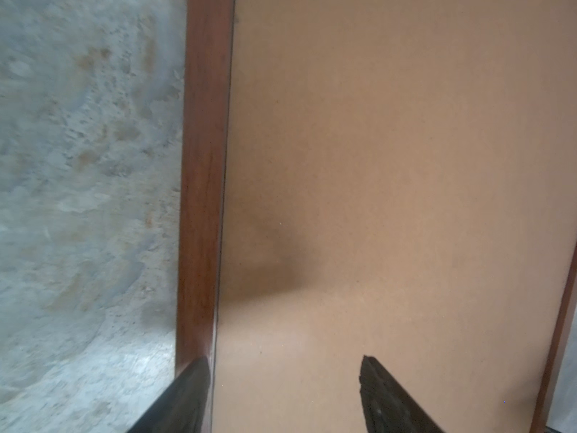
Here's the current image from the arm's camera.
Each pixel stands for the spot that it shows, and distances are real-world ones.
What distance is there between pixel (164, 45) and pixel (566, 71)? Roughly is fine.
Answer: around 27 cm
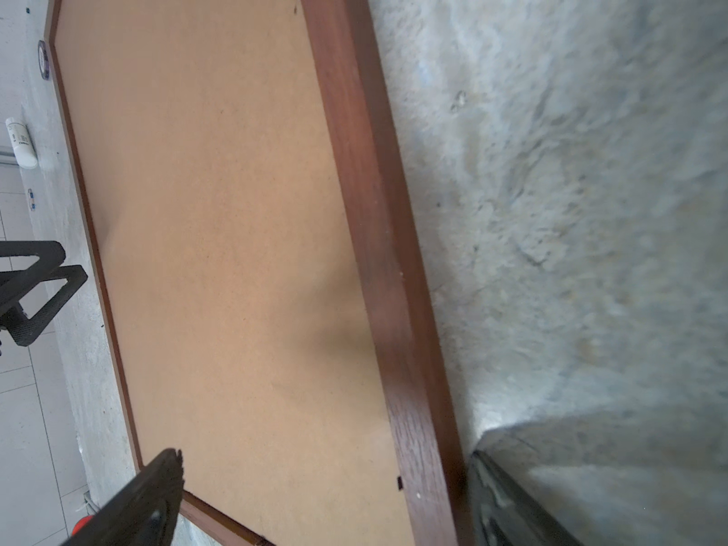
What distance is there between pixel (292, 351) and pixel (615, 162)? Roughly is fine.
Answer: around 12 cm
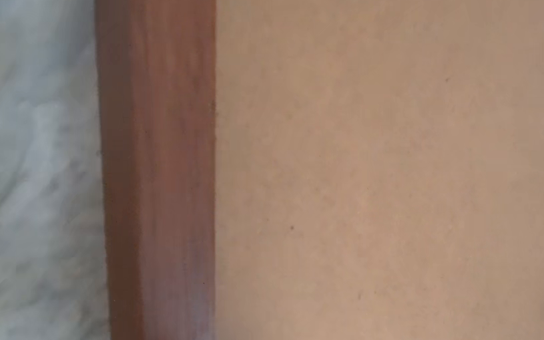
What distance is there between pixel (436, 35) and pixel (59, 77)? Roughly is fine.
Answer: around 9 cm
